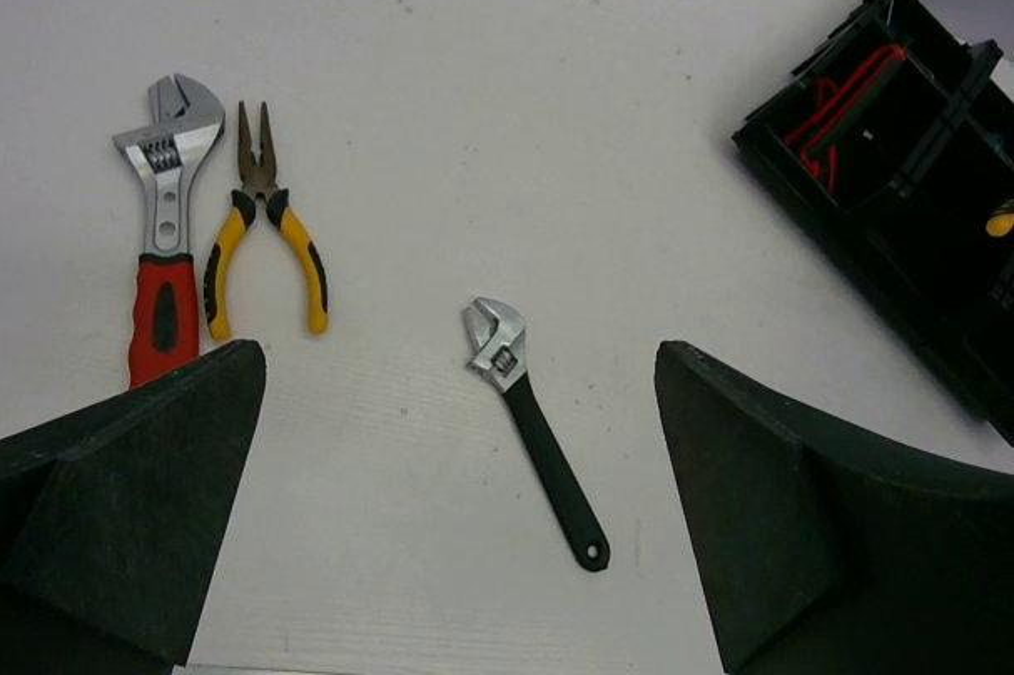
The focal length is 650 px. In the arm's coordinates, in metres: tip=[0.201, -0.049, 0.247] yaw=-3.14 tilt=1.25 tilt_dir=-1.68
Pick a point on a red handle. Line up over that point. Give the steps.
Red handle: at (166, 306)
Going straight down, the gripper lands at: (337, 455)
Gap right in the picture ≈ -0.103 m
Gap up in the picture ≈ 0.077 m
Picture right, in the arm's axes = (cos(yaw), sin(yaw)) = (cos(-3.14), sin(-3.14)) = (-1.000, -0.002)
Picture up, in the arm's axes = (-sin(yaw), cos(yaw)) = (0.002, -1.000)
Move = gap right · picture right + gap up · picture up = -0.103 · (-1.000, -0.002) + 0.077 · (0.002, -1.000) = (0.103, -0.077) m
Target = tip + move = (0.201, -0.049) + (0.103, -0.077) = (0.304, -0.126) m
Length of the move = √(0.103² + (-0.077)²) = 0.129 m
Already lined up (within 0.02 m)? 0.129 ≥ 0.02, so no
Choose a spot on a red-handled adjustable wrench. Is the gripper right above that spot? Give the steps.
Red-handled adjustable wrench: at (166, 152)
Going straight down, the gripper lands at: (337, 455)
Gap right in the picture ≈ -0.119 m
Gap up in the picture ≈ 0.176 m
Picture right, in the arm's axes = (cos(yaw), sin(yaw)) = (cos(-3.14), sin(-3.14)) = (-1.000, -0.002)
Picture up, in the arm's axes = (-sin(yaw), cos(yaw)) = (0.002, -1.000)
Move = gap right · picture right + gap up · picture up = -0.119 · (-1.000, -0.002) + 0.176 · (0.002, -1.000) = (0.119, -0.176) m
Target = tip + move = (0.201, -0.049) + (0.119, -0.176) = (0.320, -0.225) m
Length of the move = √(0.119² + (-0.176)²) = 0.212 m
Lined up (within 0.02 m)? 0.212 ≥ 0.02, so no
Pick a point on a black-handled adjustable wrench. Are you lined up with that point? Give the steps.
Black-handled adjustable wrench: at (496, 324)
Going straight down, the gripper lands at: (337, 455)
Gap right in the picture ≈ 0.098 m
Gap up in the picture ≈ 0.088 m
Picture right, in the arm's axes = (cos(yaw), sin(yaw)) = (cos(-3.14), sin(-3.14)) = (-1.000, -0.002)
Picture up, in the arm's axes = (-sin(yaw), cos(yaw)) = (0.002, -1.000)
Move = gap right · picture right + gap up · picture up = 0.098 · (-1.000, -0.002) + 0.088 · (0.002, -1.000) = (-0.098, -0.088) m
Target = tip + move = (0.201, -0.049) + (-0.098, -0.088) = (0.103, -0.137) m
Length of the move = √((-0.098)² + (-0.088)²) = 0.132 m
Lined up (within 0.02 m)? 0.132 ≥ 0.02, so no
